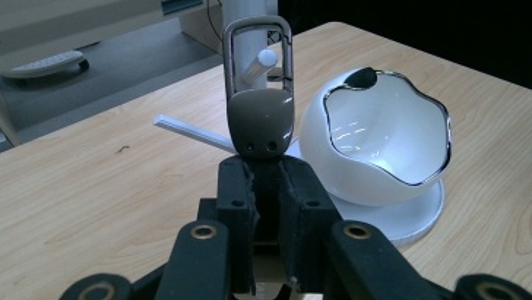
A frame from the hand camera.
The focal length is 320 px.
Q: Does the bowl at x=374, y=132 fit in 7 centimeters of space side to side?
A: no
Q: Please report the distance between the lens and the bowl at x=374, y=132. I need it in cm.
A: 34.0
